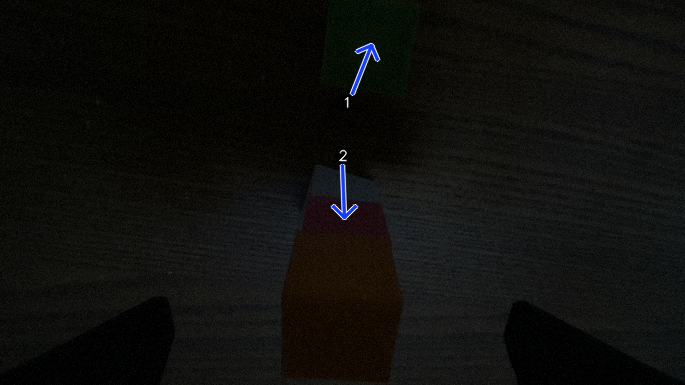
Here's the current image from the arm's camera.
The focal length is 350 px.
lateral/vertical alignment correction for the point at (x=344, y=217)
Right by 0.1 cm, then up by 2.1 cm.
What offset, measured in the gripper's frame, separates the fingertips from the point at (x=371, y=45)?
Right by 0.8 cm, then up by 6.8 cm, then forward by 3.9 cm.
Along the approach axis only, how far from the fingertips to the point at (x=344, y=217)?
2.2 cm.
